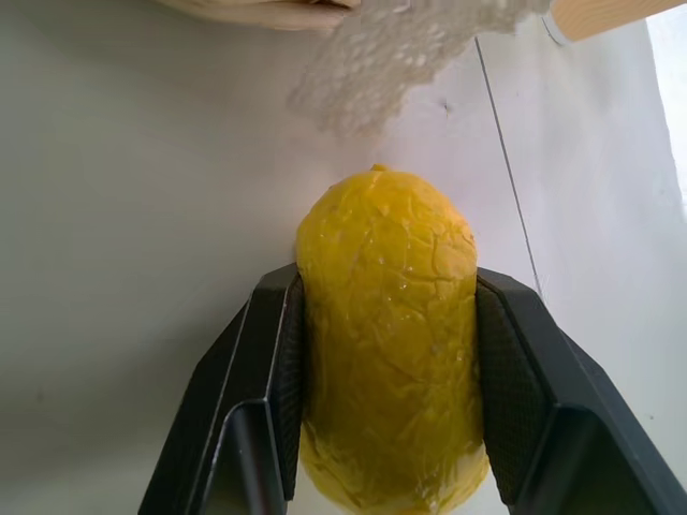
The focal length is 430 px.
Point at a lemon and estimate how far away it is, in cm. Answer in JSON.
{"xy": [392, 444], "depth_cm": 7.0}
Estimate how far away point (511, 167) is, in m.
0.19
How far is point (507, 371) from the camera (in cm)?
6.7
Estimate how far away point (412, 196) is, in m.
0.08
